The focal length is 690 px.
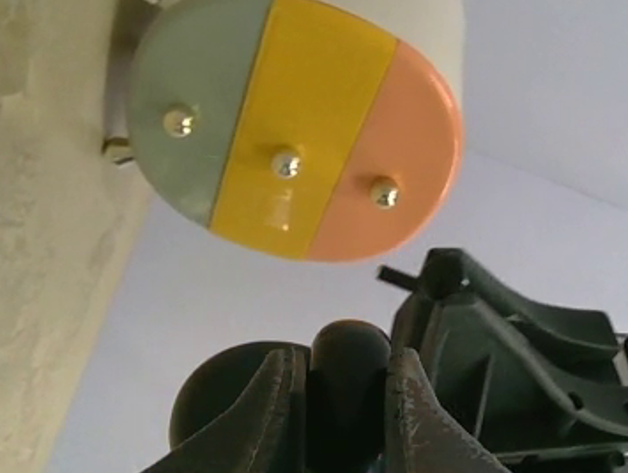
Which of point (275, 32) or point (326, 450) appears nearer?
point (326, 450)

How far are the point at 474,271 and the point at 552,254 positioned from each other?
80.7 cm

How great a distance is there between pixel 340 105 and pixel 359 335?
1.082ft

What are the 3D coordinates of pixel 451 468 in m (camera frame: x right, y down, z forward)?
(0.017, 0.028, 0.083)

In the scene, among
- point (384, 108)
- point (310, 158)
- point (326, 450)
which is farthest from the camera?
point (310, 158)

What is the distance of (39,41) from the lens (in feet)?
1.19

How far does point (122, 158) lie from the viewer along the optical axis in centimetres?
55.0

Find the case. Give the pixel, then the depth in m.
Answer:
(345, 392), 0.139 m

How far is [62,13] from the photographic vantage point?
1.249 feet

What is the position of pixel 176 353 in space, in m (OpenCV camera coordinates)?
(-0.163, 0.140, 0.842)

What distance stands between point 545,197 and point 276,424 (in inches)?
37.88

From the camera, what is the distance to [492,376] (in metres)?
0.24

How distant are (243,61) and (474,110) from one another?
490 millimetres

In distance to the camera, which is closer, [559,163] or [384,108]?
[384,108]

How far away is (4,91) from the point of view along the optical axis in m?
0.34

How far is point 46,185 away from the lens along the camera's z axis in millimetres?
454

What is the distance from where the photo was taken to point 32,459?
0.71m

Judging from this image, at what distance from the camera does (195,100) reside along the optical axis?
1.568 ft
